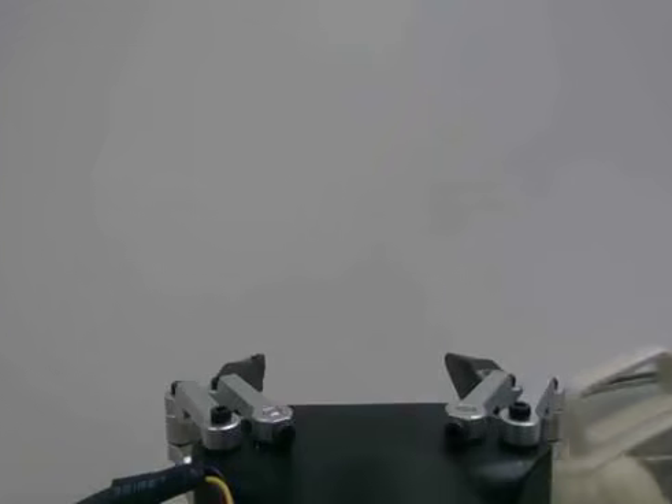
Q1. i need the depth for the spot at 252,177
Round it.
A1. Estimated at 58 cm.

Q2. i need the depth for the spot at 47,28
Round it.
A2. Estimated at 56 cm.

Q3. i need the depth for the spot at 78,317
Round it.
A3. Estimated at 57 cm.

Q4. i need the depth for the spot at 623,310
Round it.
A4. Estimated at 62 cm.

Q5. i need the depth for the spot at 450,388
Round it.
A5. Estimated at 59 cm.

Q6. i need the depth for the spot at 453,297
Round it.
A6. Estimated at 60 cm.

